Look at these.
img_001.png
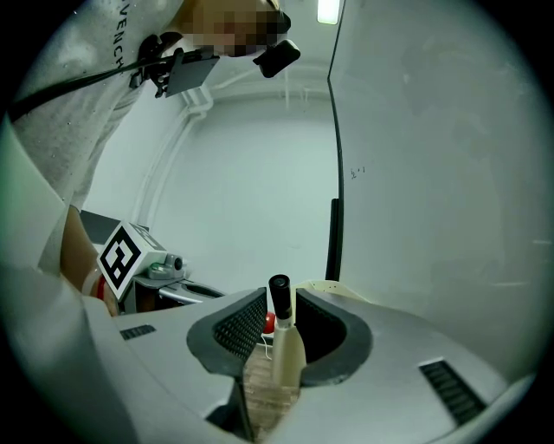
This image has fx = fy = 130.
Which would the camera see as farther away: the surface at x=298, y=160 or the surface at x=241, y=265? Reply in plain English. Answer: For the surface at x=298, y=160 versus the surface at x=241, y=265, the deeper object is the surface at x=298, y=160.
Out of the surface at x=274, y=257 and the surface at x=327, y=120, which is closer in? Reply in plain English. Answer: Comparing the surface at x=274, y=257 and the surface at x=327, y=120, the smaller distance from the camera belongs to the surface at x=274, y=257.
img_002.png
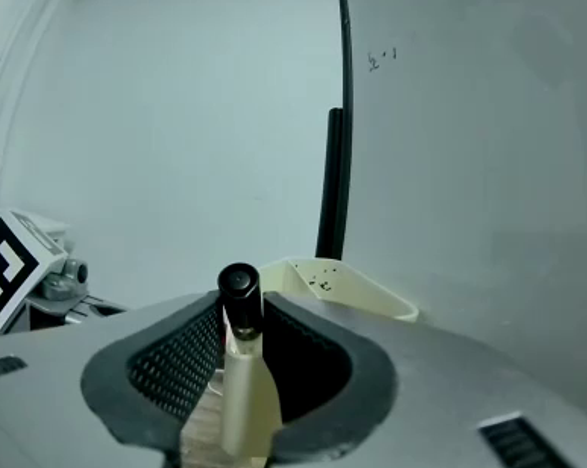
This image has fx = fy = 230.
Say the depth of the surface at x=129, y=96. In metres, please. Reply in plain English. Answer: In this image, the depth of the surface at x=129, y=96 is roughly 1.07 m.
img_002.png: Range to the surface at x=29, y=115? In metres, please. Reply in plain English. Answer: The depth at the surface at x=29, y=115 is 0.87 m.
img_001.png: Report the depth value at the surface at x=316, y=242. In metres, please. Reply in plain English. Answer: Along the camera's viewing axis, the surface at x=316, y=242 is 1.37 m out.
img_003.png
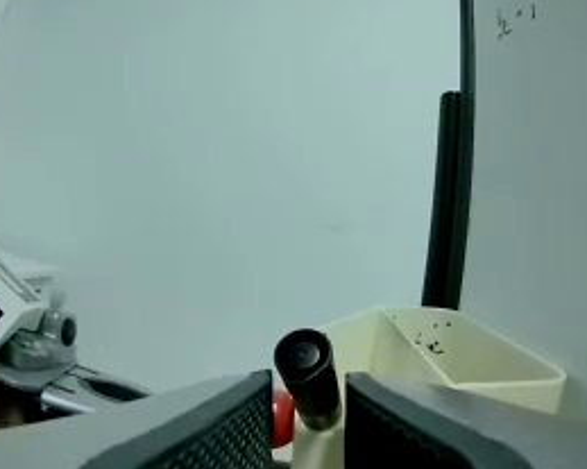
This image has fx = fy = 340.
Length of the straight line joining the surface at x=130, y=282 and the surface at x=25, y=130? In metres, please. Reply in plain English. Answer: In the real scene, the surface at x=130, y=282 and the surface at x=25, y=130 are separated by 0.79 m, point to point.
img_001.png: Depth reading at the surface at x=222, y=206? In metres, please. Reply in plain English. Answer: The range from the camera to the surface at x=222, y=206 is 1.55 m.
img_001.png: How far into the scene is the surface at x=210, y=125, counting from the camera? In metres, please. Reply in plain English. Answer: Looking through the camera, the surface at x=210, y=125 is about 1.92 m away.
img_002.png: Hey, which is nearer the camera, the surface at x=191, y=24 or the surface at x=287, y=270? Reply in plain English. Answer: Between the surface at x=191, y=24 and the surface at x=287, y=270, the one that comes first in depth is the surface at x=287, y=270.
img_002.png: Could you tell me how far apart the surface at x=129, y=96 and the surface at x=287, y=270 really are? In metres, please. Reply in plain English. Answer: A string stretched from the surface at x=129, y=96 to the surface at x=287, y=270 would measure 1.64 m.
